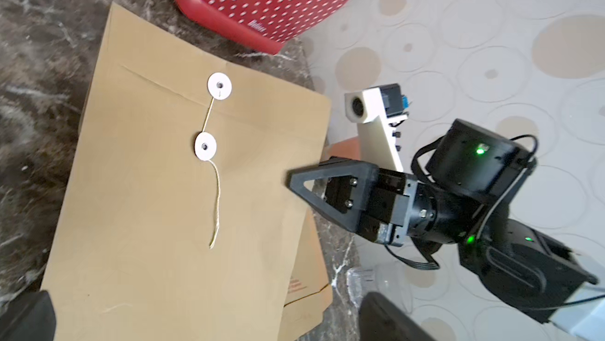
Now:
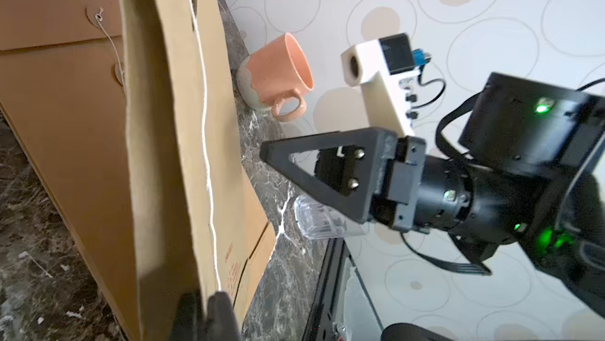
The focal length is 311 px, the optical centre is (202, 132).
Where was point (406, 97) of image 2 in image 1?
moved
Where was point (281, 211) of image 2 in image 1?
[336, 270]
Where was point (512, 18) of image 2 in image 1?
[563, 170]
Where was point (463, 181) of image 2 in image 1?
moved
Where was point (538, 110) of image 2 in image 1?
moved
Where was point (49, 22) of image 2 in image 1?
hidden
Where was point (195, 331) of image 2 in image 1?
on the gripper
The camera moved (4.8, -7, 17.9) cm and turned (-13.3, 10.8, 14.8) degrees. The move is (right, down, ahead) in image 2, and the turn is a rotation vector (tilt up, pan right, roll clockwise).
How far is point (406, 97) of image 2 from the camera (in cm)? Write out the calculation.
In image 1: it moved, so can't triangulate
Depth by eye ≈ 26.7 cm
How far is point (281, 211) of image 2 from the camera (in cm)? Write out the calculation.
In image 1: (336, 270)
Lens distortion: small, but non-square pixels can throw off triangulation
Depth by eye ≈ 46.5 cm
